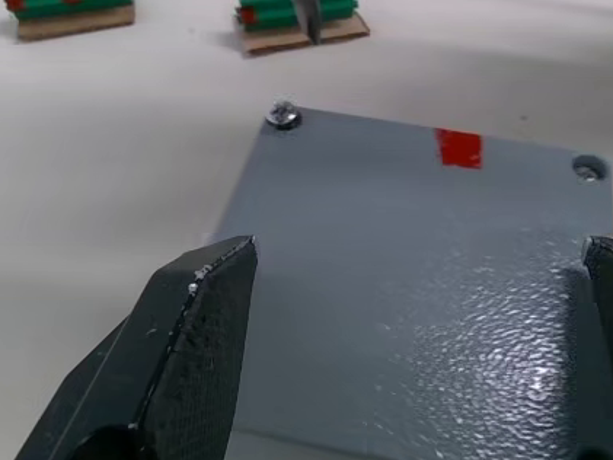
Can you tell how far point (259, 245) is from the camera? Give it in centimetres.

Around 10.6 centimetres.

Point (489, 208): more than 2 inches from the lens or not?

Yes

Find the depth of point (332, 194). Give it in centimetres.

Close to 11.2 centimetres.

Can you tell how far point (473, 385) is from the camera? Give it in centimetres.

Roughly 8.7 centimetres.

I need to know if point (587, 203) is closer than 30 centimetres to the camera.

Yes

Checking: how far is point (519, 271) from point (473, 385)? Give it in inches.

It comes to 0.9 inches.

